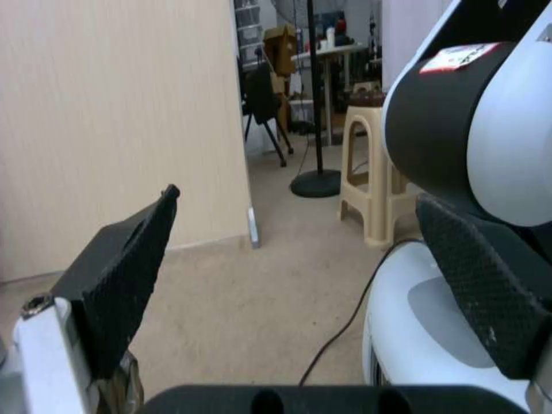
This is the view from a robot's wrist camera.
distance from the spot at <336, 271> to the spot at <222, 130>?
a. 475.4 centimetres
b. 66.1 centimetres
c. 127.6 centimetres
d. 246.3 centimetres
b
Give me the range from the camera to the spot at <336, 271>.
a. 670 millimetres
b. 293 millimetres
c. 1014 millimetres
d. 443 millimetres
c
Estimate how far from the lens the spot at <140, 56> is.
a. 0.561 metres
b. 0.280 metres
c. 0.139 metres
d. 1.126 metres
d
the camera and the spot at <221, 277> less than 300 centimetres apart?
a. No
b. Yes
b
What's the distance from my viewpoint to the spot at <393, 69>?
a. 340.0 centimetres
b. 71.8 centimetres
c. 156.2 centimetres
c
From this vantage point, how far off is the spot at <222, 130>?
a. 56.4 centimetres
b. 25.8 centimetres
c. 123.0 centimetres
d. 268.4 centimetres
c
